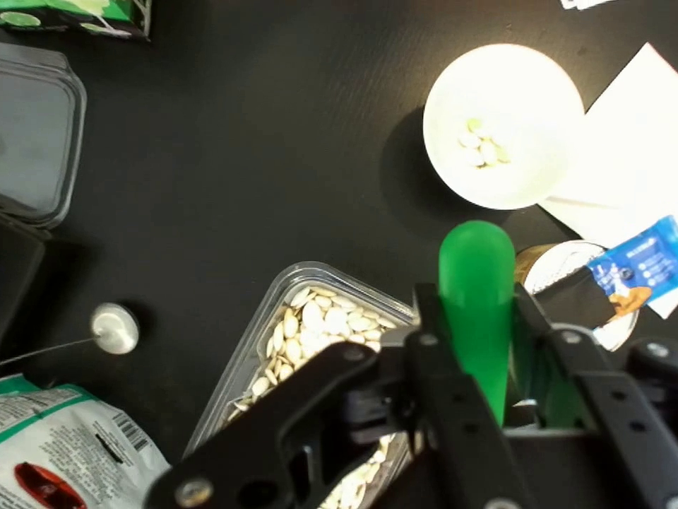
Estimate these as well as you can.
Prompt: What is the depth value of pixel (331,346)?
Response: 12.4 cm

Prompt: What is the depth value of pixel (668,278)?
Response: 34.0 cm

Prompt: What is the depth value of pixel (390,133)?
Response: 41.8 cm

Prompt: What is the depth value of pixel (273,160)?
Response: 41.9 cm

Prompt: What is the depth value of pixel (373,473)?
Response: 38.1 cm

Prompt: What is the depth value of pixel (432,386)?
Response: 10.0 cm

